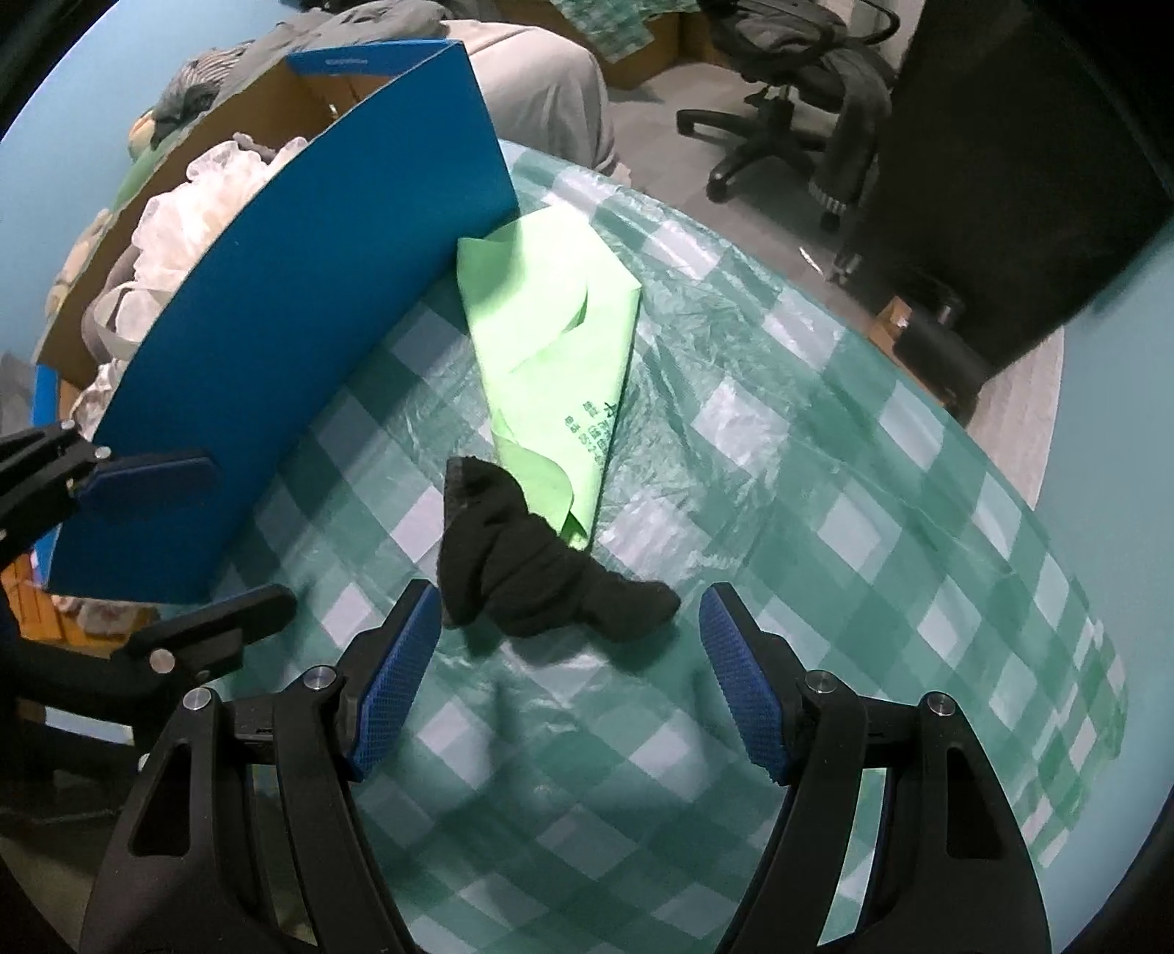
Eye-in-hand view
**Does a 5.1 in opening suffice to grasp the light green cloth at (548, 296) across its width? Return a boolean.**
true

